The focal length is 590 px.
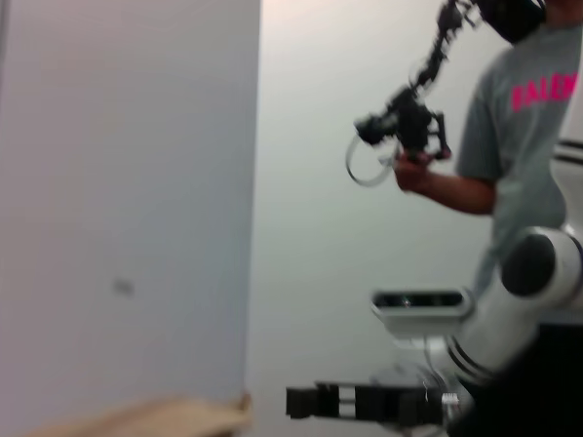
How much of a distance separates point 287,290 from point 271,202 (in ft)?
1.072

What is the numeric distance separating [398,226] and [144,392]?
52.39 inches

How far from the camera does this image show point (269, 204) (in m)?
2.168

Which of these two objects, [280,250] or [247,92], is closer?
[247,92]

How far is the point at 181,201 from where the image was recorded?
1032 mm

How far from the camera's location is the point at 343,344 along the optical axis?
2039mm

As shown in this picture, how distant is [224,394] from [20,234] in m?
0.429

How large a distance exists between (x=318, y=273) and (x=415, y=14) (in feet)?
3.524

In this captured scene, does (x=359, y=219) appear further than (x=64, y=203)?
Yes

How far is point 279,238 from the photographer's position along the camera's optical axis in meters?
2.140

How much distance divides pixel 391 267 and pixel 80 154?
4.409ft

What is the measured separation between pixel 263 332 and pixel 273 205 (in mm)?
458

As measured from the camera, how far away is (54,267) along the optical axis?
95.2 centimetres

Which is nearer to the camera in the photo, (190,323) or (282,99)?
(190,323)

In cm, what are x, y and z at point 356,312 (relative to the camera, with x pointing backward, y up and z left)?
(-206.1, -32.7, -22.5)

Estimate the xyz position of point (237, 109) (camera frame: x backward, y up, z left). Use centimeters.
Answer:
(-108.3, 19.8, 9.9)

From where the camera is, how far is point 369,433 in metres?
1.998

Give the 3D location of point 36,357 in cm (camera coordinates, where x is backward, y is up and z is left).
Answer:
(-93.0, -21.8, 39.9)

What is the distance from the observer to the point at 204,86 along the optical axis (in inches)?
41.89

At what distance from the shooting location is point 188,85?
3.458 ft

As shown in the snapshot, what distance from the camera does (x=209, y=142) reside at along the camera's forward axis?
1.059 metres
